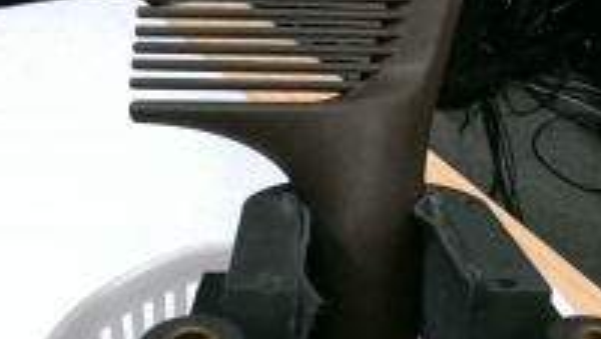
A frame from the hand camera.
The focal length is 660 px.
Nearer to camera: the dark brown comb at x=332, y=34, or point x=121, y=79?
the dark brown comb at x=332, y=34
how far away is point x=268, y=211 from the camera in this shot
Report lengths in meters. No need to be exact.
around 0.09 m
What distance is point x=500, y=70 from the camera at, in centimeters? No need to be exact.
around 168 cm
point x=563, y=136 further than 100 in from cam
no
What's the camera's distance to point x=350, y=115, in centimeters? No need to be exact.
around 9 cm
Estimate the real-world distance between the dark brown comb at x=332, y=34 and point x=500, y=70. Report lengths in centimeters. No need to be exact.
around 168 cm
